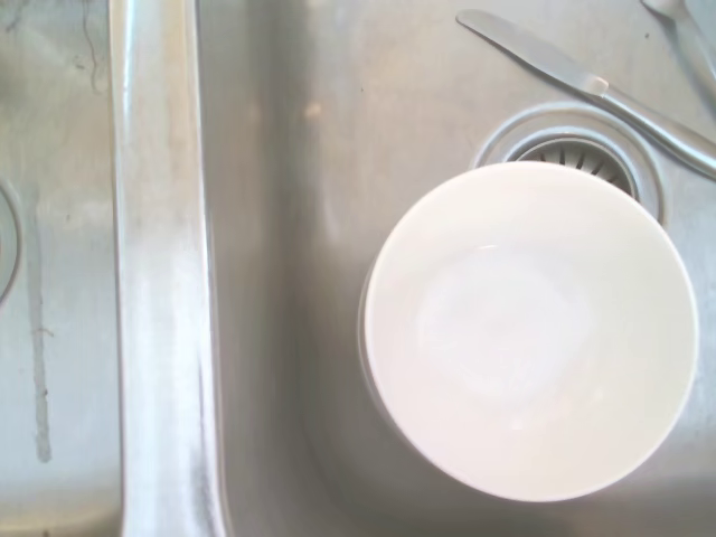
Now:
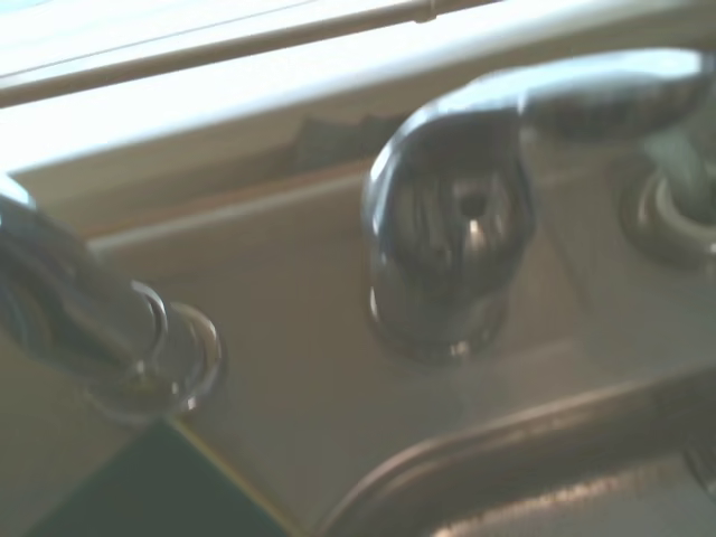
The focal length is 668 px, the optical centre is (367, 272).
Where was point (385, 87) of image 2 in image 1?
out of view
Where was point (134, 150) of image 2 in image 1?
out of view
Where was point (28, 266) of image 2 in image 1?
out of view
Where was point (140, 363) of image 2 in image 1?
out of view
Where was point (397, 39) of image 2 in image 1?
out of view
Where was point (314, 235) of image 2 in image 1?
out of view
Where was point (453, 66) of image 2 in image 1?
out of view
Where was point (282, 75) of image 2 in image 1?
out of view
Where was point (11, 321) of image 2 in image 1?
out of view
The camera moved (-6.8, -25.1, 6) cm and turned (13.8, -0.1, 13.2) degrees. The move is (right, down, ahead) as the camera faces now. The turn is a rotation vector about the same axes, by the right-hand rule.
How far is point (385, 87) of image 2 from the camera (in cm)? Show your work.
In image 1: out of view, so can't triangulate
Depth by eye ≈ 40.6 cm
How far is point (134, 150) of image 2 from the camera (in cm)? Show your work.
In image 1: out of view, so can't triangulate
Depth by eye ≈ 39.2 cm
